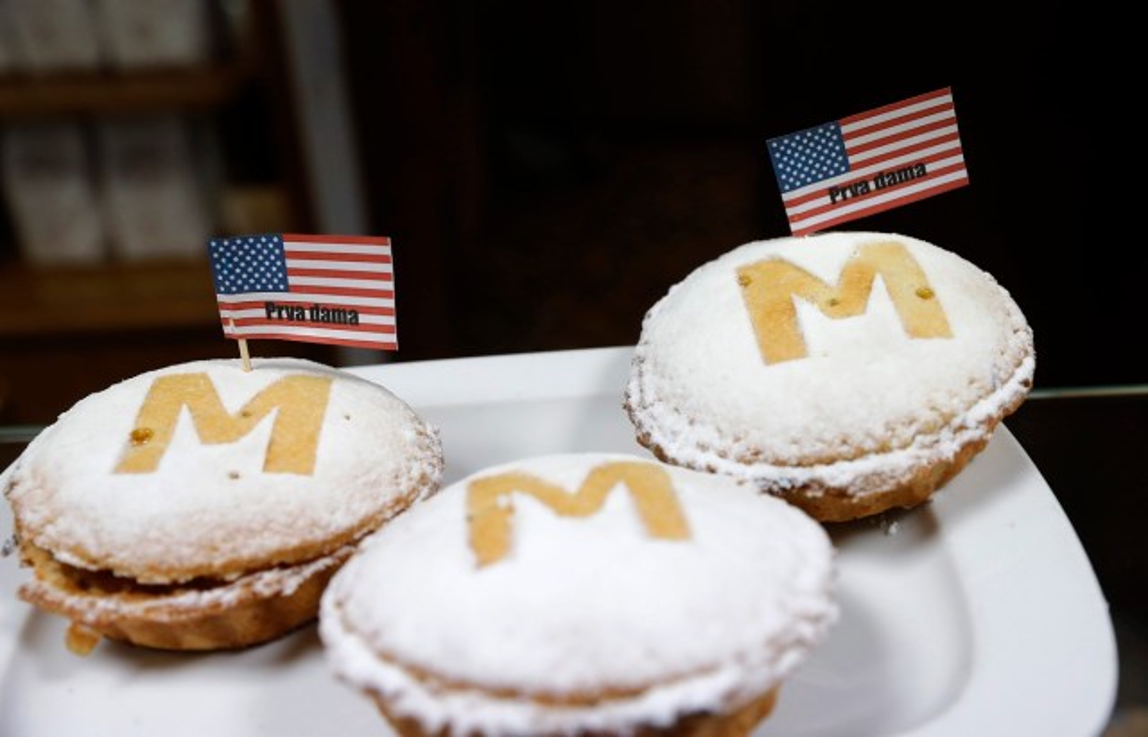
the round pastry at pixel [829, 368] end-to-end length:
8 centimetres
the round pastry at pixel [829, 368] ↔ the flag toothpick at pixel [869, 162] distance:
5 centimetres
